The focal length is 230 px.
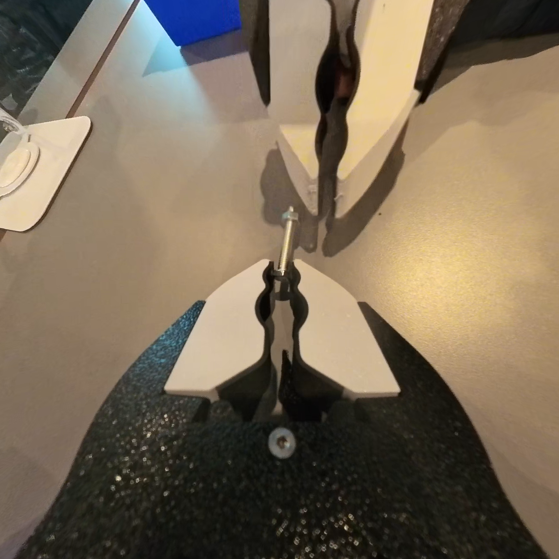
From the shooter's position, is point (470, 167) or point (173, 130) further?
point (173, 130)

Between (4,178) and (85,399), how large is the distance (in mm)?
343

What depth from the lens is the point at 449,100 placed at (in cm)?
15.2

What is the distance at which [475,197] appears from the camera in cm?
13.0

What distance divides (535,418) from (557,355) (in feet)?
0.093

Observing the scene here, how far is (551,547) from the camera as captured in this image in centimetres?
8.5

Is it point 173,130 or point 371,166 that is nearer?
point 371,166

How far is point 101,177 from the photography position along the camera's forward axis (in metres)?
0.258

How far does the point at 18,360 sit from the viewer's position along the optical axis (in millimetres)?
210

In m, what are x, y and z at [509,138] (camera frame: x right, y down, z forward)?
(0.130, -0.080, 0.133)

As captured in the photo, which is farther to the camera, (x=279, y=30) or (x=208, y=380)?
(x=279, y=30)

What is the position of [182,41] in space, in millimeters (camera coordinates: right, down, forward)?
(-115, -284, 280)

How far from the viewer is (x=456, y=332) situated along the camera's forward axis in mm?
114

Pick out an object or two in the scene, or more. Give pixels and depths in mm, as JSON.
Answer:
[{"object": "grey table", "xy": [151, 242], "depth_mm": 202}, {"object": "nut", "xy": [288, 216], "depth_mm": 136}, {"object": "blue bin", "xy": [193, 21], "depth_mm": 258}]

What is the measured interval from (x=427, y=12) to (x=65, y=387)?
301mm

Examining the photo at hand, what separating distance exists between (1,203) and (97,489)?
44.3 centimetres

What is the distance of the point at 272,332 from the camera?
14.4 centimetres

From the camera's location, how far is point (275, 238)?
0.534ft
